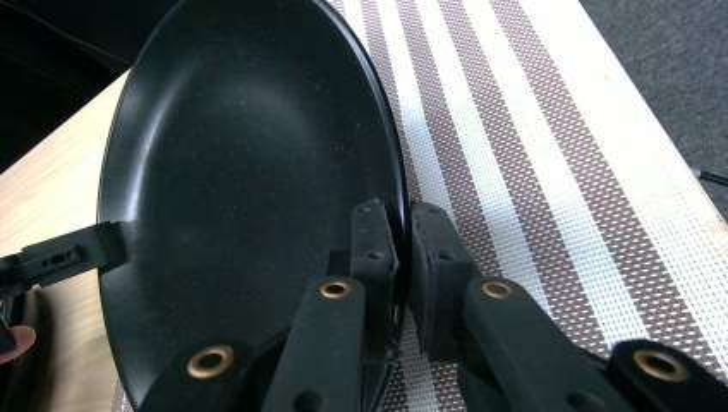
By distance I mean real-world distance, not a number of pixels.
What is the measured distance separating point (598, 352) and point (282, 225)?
0.132 meters

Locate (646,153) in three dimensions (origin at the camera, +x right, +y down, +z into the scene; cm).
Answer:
(9.5, -1.8, 12.5)

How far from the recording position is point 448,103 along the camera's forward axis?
176 millimetres

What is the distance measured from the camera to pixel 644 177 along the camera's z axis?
12.2cm

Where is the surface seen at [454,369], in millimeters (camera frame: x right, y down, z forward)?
(32, 58, 131)

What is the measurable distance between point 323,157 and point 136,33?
1.627 metres

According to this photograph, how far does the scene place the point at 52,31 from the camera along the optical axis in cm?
133.7

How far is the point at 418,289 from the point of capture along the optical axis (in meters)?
0.084

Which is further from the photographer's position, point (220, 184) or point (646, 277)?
point (220, 184)

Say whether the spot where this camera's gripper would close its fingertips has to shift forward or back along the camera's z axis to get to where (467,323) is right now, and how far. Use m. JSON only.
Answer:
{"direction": "back", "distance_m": 0.045}

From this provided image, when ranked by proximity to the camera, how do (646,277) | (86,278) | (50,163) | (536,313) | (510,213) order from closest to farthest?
(536,313)
(646,277)
(510,213)
(86,278)
(50,163)

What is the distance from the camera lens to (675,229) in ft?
0.370

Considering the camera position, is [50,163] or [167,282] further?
[50,163]

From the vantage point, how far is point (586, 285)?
12.0 cm

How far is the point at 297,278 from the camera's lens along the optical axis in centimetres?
16.6

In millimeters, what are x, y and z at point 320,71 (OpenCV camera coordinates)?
(-18, -55, 152)

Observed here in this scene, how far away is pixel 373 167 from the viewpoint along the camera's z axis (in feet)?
0.421

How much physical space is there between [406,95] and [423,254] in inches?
5.15

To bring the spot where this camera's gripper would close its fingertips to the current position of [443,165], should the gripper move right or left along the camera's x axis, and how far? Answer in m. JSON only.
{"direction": "right", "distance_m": 0.027}

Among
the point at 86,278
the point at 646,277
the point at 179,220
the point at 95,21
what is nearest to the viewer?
the point at 646,277

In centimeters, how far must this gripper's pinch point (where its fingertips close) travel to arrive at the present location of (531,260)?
5.6

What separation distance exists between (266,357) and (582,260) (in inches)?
4.23

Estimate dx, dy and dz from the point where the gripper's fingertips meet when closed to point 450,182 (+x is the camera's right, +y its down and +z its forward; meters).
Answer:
(0.029, -0.016, 0.048)

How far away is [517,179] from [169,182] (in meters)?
0.192

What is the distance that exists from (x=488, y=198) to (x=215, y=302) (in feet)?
0.477

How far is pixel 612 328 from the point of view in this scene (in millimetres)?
112
